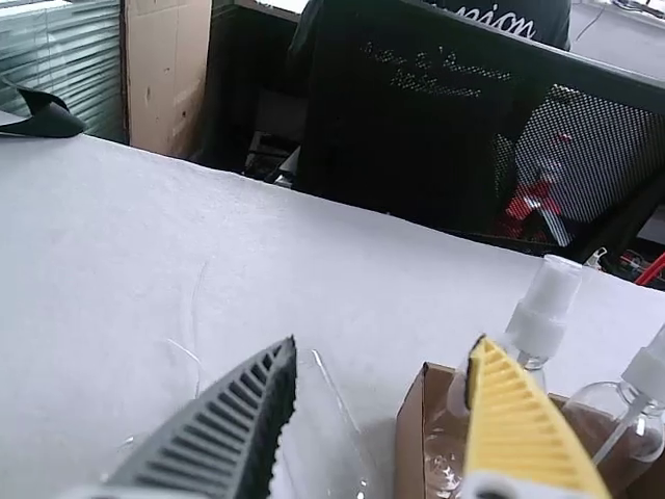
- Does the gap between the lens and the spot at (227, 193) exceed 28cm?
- yes
